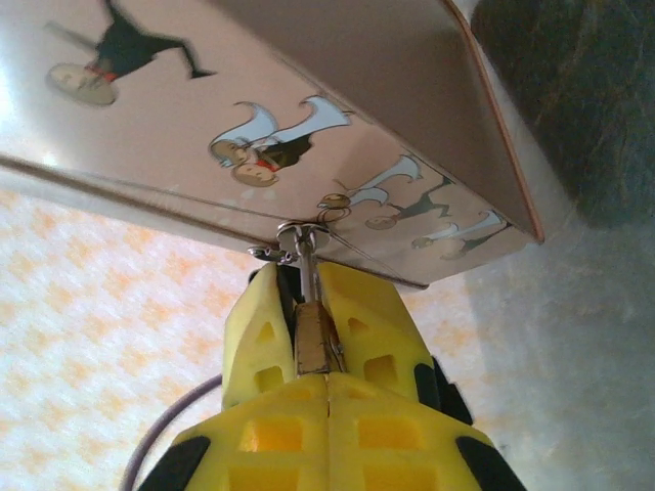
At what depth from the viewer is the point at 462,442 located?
0.203 feet

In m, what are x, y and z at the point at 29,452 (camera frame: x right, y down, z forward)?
(-0.569, 0.396, 0.747)

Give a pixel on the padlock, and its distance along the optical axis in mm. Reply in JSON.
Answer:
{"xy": [312, 347], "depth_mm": 99}

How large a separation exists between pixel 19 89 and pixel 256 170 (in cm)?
5.7

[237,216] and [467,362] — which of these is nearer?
[237,216]

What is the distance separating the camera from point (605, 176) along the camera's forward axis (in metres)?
0.157

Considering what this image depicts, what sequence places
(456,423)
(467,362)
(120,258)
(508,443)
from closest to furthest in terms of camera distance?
(456,423) → (508,443) → (467,362) → (120,258)

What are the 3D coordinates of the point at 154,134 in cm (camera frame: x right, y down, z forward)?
(-4.6, -2.8, 10.3)

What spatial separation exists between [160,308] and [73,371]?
0.214m

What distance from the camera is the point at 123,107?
0.094 metres

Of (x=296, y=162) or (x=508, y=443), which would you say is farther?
(x=508, y=443)

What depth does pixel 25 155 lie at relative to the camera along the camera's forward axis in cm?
10.6

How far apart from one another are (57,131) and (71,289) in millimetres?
770

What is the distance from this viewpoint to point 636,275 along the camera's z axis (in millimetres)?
153

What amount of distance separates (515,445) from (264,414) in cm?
51.0

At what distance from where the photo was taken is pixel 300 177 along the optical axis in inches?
4.88

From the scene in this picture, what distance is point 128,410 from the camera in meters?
0.716

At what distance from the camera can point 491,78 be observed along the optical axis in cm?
25.6
